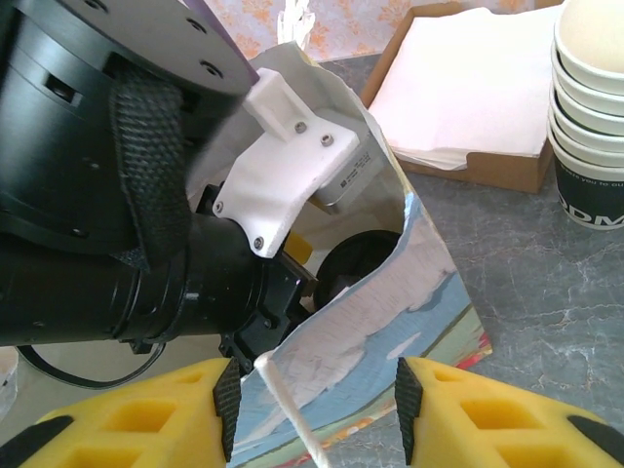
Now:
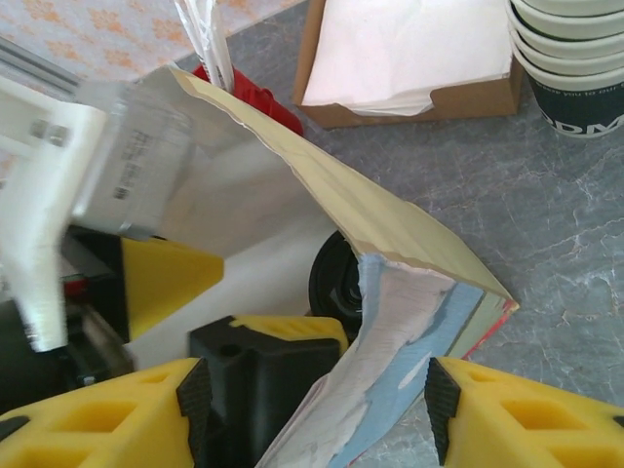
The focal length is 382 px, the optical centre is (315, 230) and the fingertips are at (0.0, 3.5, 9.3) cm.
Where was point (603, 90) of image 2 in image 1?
[615, 183]
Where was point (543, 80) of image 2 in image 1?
[567, 163]
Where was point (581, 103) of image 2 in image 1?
[595, 192]
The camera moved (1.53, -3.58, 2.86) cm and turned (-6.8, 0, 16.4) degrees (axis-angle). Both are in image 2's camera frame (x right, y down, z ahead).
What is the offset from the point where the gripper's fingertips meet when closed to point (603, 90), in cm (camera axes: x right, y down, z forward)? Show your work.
Match in image 1: (615, 183)
Lens distortion: small
Corrected for the turn = (615, 183) rotated by (6.8, 0, -16.4) degrees = (593, 50)
Disparity in y = 50 − 90 = -40 px
Pixels from centre = 50 − 230 = -180 px
Depth = (focal length × move down − pixels from centre × move ahead) / disparity = (382 × (-3.58) − (-180) × 2.86) / (-40) = (-1367.56 − (-514.8)) / (-40) = -852.76 / (-40) = 21.3 cm
Right of the camera ≈ 16.2 cm
Down from the camera ≈ -8.0 cm
From the fingertips = (right, down, depth) − fingertips = (16.2, -8.0, 21.3) − (0.0, 3.5, 9.3) = (16.2, -11.5, 12.0) cm
If I closed now, would that point be between the fingertips? no
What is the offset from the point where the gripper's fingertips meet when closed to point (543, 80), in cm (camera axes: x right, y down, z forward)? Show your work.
Match in image 1: (567, 163)
Lens distortion: small
Corrected for the turn = (567, 163) rotated by (6.8, 0, -16.4) degrees = (540, 43)
Disparity in y = 43 − 80 = -37 px
Pixels from centre = 43 − 230 = -187 px
Depth = (focal length × move down − pixels from centre × move ahead) / disparity = (382 × (-3.58) − (-187) × 2.86) / (-37) = (-1367.56 − (-534.82)) / (-37) = -832.74 / (-37) = 22.5 cm
Right of the camera ≈ 13.5 cm
Down from the camera ≈ -9.0 cm
From the fingertips = (right, down, depth) − fingertips = (13.5, -9.0, 22.5) − (0.0, 3.5, 9.3) = (13.5, -12.5, 13.2) cm
If I closed now, would that point be between the fingertips? no
